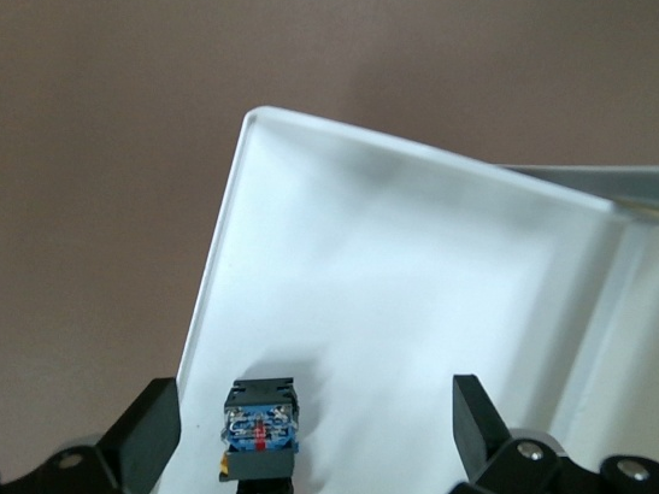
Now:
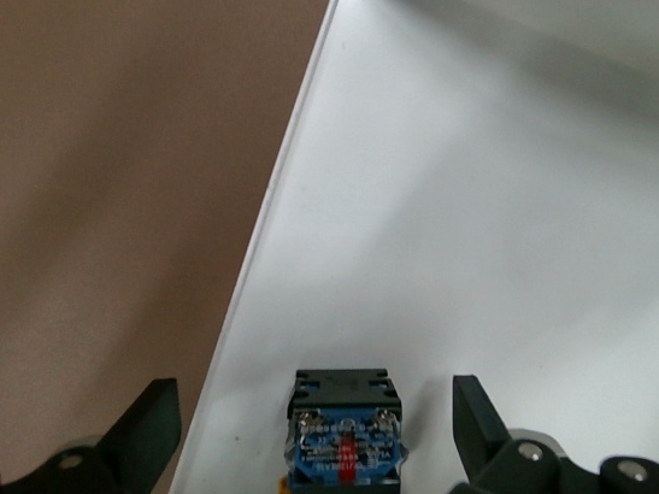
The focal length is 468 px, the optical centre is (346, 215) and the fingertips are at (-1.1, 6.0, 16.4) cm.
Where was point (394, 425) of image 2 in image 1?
[288, 415]
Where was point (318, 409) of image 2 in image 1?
[239, 407]
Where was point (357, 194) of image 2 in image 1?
[266, 267]
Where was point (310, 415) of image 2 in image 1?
[235, 410]
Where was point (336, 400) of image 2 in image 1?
[252, 400]
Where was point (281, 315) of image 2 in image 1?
[221, 345]
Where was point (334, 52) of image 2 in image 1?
[245, 176]
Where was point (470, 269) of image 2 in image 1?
[345, 310]
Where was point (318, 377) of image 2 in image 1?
[246, 385]
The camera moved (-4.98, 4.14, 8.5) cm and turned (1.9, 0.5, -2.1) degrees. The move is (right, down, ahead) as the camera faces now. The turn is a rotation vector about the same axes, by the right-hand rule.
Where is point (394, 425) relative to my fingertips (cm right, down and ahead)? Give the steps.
In image 1: (288, 415)
Lens distortion: small
With the camera's turn undone = (288, 415) rotated by (-1.9, -0.5, 2.1) degrees = (275, 431)
Shift in x = 275 - 394 = -119 px
Pixels from centre = 275 - 346 = -71 px
Depth = (focal length * move right - pixels from centre * move ahead) / shift = (468 * (-4.98) - (-71) * 8.5) / (-119) = (-2330.64 - (-603.5)) / (-119) = -1727.14 / (-119) = 14.5 cm
Right of the camera = (x - centre x) * depth / focal length = (394 - 346) * 14.5 / 468 = 1.5 cm
Down from the camera = (y - centre y) * depth / focal length = (425 - 215) * 14.5 / 468 = 6.5 cm
From the fingertips = (right, down, depth) - fingertips = (1.5, 6.5, 14.5) - (-1.1, 6.0, 16.4) = (2.6, 0.5, -1.9) cm
Between the fingers? maybe
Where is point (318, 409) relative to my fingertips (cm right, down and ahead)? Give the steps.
In image 1: (239, 407)
Lens distortion: small
With the camera's turn undone = (239, 407) rotated by (-1.9, -0.5, 2.1) degrees = (226, 422)
Shift in x = 226 - 318 = -92 px
Pixels from centre = 226 - 346 = -120 px
Depth = (focal length * move right - pixels from centre * move ahead) / shift = (468 * (-4.98) - (-120) * 8.5) / (-92) = (-2330.64 - (-1020)) / (-92) = -1310.64 / (-92) = 14.2 cm
Right of the camera = (x - centre x) * depth / focal length = (318 - 346) * 14.2 / 468 = -0.8 cm
Down from the camera = (y - centre y) * depth / focal length = (409 - 215) * 14.2 / 468 = 5.9 cm
From the fingertips = (right, down, depth) - fingertips = (-0.8, 5.9, 14.2) - (-1.1, 6.0, 16.4) = (0.3, -0.1, -2.2) cm
Between the fingers? yes
